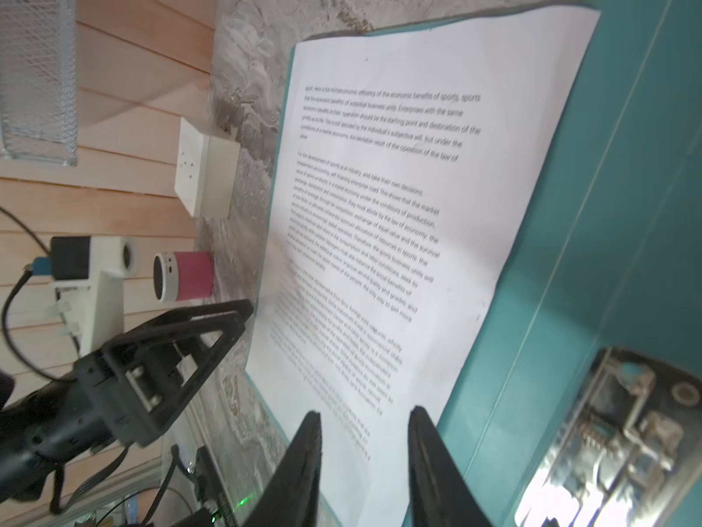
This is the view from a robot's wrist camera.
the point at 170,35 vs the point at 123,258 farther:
the point at 170,35
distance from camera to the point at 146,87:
411 mm
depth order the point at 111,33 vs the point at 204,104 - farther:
the point at 204,104
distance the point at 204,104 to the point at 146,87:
73 mm
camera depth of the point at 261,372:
303 mm
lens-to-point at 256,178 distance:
300 mm
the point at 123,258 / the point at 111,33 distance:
318 mm
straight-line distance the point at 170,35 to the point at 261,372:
434 mm
